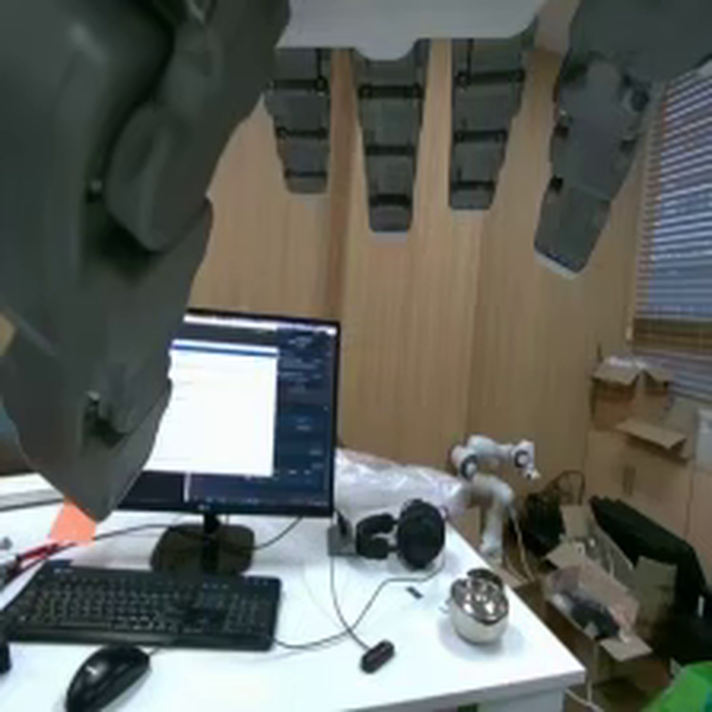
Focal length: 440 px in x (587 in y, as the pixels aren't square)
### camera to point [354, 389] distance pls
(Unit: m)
Around 2.54 m.

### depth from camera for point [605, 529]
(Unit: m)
Around 2.33 m.

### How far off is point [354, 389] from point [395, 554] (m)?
Around 1.54 m.

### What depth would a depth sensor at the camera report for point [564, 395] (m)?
Around 3.17 m.

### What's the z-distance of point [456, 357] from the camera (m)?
Around 2.67 m.

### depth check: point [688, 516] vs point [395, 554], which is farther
Point [688, 516].

